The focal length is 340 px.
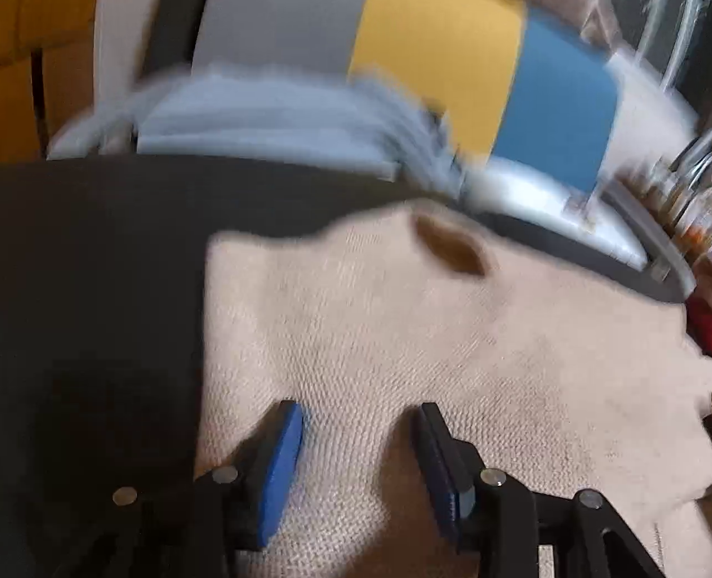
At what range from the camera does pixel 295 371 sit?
4.55 inches

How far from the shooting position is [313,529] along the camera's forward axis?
76 millimetres

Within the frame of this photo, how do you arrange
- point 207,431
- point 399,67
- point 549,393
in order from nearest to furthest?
point 207,431 → point 549,393 → point 399,67

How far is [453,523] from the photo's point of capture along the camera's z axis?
61 millimetres

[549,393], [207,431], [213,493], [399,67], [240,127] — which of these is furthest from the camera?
[399,67]

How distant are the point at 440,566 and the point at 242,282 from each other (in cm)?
13.0

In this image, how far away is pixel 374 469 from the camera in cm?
9.3

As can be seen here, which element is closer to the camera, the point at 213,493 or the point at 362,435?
the point at 213,493

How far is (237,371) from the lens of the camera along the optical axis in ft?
0.363

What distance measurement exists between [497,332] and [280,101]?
1.826 feet

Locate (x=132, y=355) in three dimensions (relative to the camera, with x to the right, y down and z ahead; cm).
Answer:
(-10.3, 2.8, 13.1)

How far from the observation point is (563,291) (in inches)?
6.98

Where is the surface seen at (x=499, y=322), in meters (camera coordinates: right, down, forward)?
(0.066, 0.015, 0.147)

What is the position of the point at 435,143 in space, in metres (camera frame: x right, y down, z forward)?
(0.161, -0.301, 0.647)

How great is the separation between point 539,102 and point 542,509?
917 mm

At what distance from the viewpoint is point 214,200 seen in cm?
23.2

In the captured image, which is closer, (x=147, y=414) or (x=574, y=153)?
(x=147, y=414)

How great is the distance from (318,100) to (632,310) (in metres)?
0.568

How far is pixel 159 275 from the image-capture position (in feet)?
0.556

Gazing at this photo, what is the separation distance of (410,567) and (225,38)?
905 mm

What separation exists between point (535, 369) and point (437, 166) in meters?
0.578

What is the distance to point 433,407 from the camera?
0.337 feet

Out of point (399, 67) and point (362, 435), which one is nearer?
point (362, 435)
